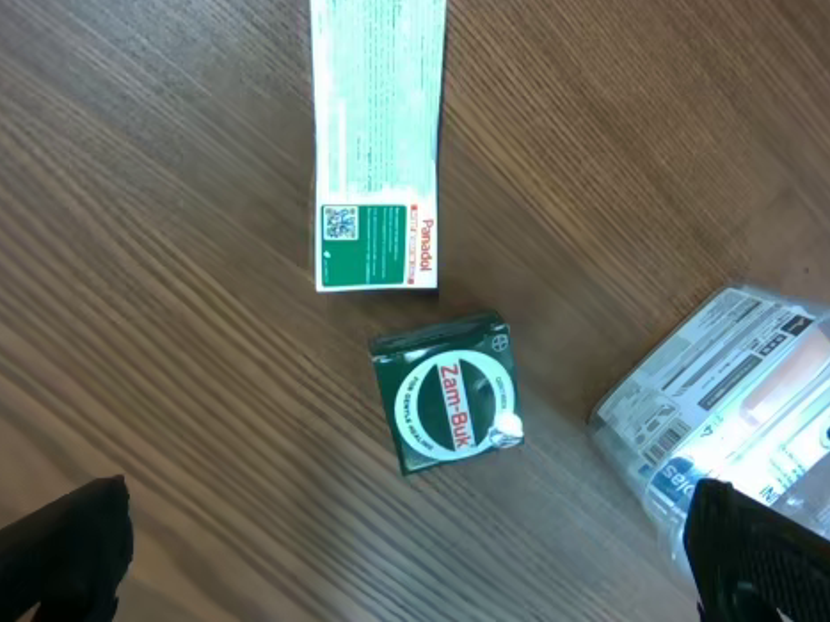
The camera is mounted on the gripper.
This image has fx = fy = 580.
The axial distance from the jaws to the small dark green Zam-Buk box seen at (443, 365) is 14.5 cm.
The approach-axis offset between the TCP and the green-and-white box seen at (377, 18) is 16.5 cm.
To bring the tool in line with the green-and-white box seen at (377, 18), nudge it left.
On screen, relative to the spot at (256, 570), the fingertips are higher.
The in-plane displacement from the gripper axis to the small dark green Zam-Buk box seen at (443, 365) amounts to 1.4 cm right and 6.4 cm down.
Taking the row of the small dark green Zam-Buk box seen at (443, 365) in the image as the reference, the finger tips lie below it.
